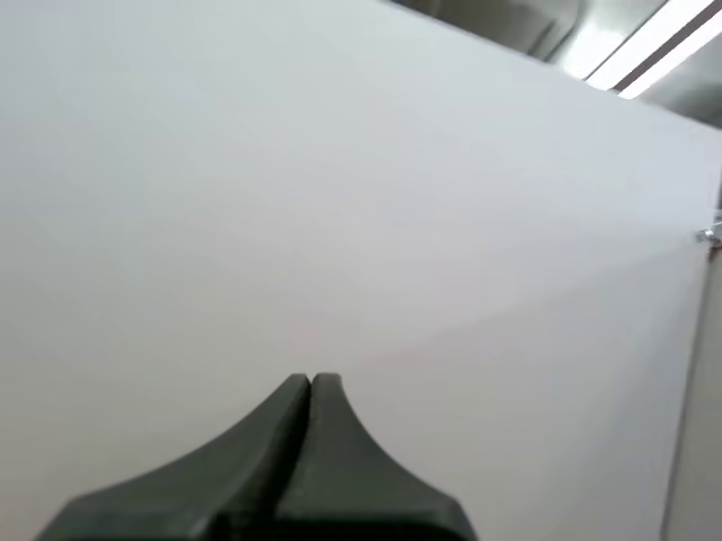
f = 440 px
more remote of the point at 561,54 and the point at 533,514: the point at 561,54
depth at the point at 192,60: 525 mm
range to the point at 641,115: 593 mm
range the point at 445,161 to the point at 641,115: 295 mm
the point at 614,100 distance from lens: 592 mm
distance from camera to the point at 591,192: 558 mm
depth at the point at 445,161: 541 mm
